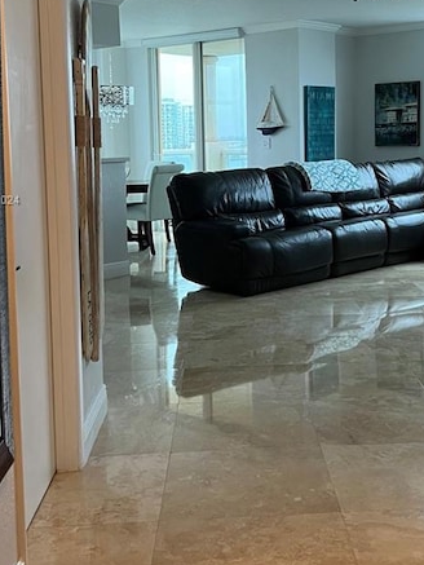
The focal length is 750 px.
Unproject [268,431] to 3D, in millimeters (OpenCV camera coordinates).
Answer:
(266, 684, 3578)

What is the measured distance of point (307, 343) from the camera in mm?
4962

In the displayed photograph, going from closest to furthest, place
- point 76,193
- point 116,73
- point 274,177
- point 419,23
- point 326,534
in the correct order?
point 326,534 → point 76,193 → point 274,177 → point 419,23 → point 116,73

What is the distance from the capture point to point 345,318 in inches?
218

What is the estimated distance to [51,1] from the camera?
2916 mm

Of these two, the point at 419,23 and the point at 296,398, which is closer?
the point at 296,398

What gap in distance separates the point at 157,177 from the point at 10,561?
6.20m

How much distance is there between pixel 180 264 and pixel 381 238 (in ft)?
6.52

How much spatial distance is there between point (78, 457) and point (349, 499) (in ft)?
3.71

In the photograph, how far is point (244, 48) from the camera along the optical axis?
9599 mm

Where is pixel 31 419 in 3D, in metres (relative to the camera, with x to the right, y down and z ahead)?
(-0.65, 0.49, 2.85)

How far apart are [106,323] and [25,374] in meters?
2.90

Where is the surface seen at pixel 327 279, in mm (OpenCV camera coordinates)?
(1062, -28, 6855)

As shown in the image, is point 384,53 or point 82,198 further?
point 384,53

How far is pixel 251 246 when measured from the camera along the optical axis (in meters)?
6.19

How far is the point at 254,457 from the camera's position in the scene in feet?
10.9

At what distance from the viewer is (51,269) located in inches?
123

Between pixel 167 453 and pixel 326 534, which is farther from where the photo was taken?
pixel 167 453

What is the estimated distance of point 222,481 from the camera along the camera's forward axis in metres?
3.10

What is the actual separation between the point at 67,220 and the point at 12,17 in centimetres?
84

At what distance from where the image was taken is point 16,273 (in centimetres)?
254

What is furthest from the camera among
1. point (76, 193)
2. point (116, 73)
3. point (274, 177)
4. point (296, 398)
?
point (116, 73)

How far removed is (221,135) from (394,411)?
7.22 metres
